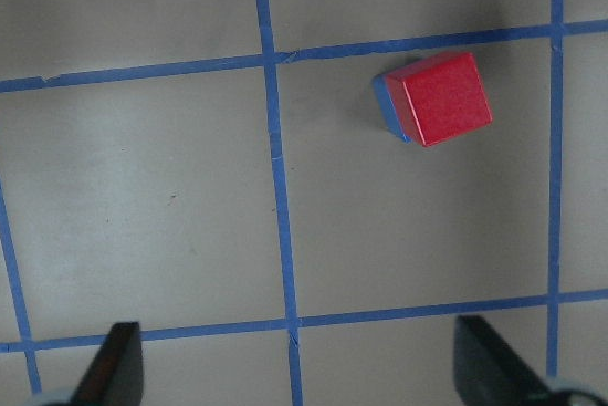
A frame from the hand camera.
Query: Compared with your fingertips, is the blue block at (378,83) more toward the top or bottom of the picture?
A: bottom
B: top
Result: B
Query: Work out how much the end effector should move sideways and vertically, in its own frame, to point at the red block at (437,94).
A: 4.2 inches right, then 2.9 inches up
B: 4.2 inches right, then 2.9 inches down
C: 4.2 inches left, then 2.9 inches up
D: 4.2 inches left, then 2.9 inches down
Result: A
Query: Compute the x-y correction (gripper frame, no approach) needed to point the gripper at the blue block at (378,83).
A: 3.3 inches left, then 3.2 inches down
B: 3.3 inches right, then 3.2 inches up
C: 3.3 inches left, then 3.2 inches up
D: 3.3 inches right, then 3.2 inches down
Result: B
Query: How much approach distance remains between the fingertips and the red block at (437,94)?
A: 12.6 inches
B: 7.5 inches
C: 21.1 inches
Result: B
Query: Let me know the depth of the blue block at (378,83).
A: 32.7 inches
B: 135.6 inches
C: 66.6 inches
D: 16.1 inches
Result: D
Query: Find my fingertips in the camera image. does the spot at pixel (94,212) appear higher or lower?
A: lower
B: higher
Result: B
